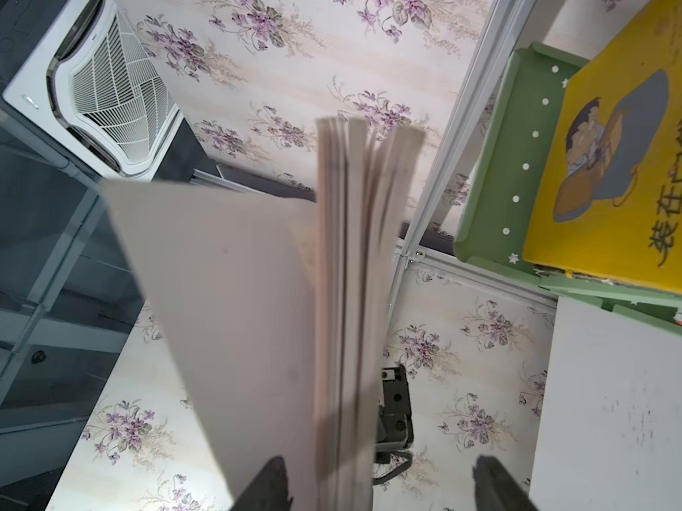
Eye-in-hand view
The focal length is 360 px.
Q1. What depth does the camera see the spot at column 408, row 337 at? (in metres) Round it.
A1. Around 0.84 metres.

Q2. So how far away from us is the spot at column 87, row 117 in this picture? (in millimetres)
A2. 1987 millimetres.

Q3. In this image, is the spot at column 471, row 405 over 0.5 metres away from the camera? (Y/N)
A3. Y

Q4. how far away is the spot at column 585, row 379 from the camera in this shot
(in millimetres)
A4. It's 614 millimetres away.

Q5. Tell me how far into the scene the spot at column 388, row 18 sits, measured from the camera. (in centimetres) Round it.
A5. Looks like 44 centimetres.

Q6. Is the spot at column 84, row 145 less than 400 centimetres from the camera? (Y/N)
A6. Y

